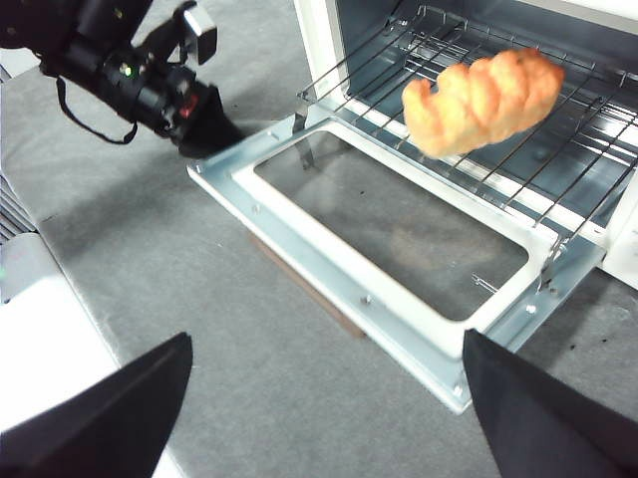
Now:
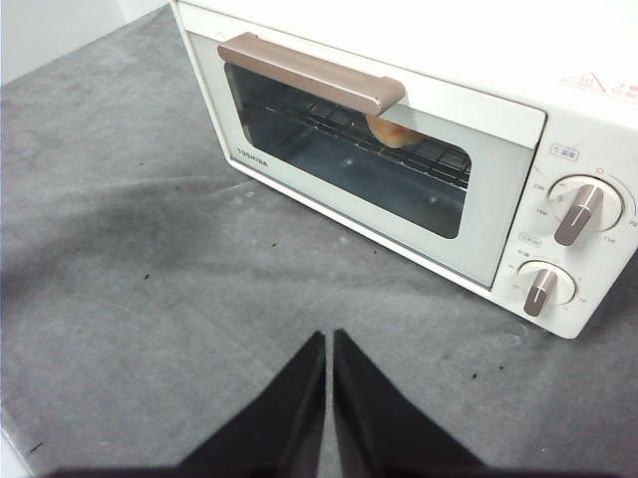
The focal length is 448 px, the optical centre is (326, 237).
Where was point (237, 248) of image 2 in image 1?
[325, 194]
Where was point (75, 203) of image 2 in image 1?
hidden
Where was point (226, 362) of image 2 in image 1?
[310, 305]
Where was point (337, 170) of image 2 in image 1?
hidden
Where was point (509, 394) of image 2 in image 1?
[611, 370]
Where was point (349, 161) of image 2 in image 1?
hidden
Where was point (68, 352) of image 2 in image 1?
[165, 279]
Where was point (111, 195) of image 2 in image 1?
hidden
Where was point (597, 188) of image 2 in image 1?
out of view
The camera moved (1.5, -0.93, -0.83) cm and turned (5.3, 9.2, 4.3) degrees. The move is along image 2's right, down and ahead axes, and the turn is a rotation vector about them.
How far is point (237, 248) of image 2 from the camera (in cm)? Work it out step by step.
Match in image 1: (325, 194)
Lens distortion: small
With the camera's turn undone = (325, 194) rotated by (-5.3, -9.2, -4.3) degrees = (251, 238)
Shift in x = 251 - 237 = 14 px
Pixels from centre = 251 - 326 = -75 px
Depth = (focal length × move right - pixels from centre × move ahead) / shift = (448 × 1.5 - (-75) × (-0.83)) / 14 = (672 - 62.25) / 14 = 609.75 / 14 = 43.6 cm
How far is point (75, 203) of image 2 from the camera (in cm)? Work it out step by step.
Match in image 1: hidden, so can't triangulate
Estimated depth ≈ 50.1 cm
